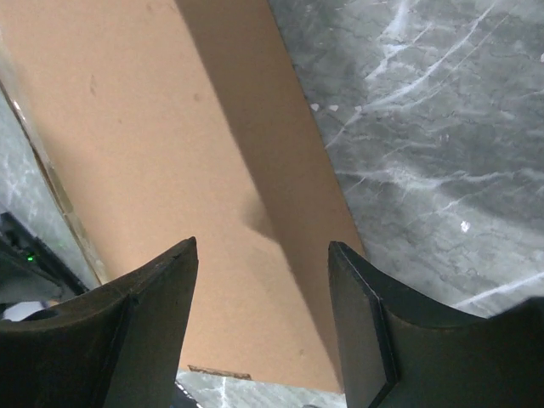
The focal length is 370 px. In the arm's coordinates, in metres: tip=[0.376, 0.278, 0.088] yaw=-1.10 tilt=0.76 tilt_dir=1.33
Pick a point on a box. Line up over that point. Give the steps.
Box: pixel (150, 84)
Where the gripper would land: (286, 233)
Error right in the image ≈ -0.066 m
Error up in the image ≈ 0.060 m
Image right, in the arm's axes = (cos(yaw), sin(yaw)) = (cos(-1.10), sin(-1.10)) = (0.454, -0.891)
Image up, in the arm's axes = (-sin(yaw), cos(yaw)) = (0.891, 0.454)
Move = error right × image right + error up × image up = -0.066 × (0.454, -0.891) + 0.060 × (0.891, 0.454) = (0.023, 0.086) m
Target = tip + move = (0.376, 0.278) + (0.023, 0.086) = (0.399, 0.364) m
Length of the move = √(0.023² + 0.086²) = 0.089 m
Lined up before the move (within 0.02 m)? 0.089 ≥ 0.02, so no
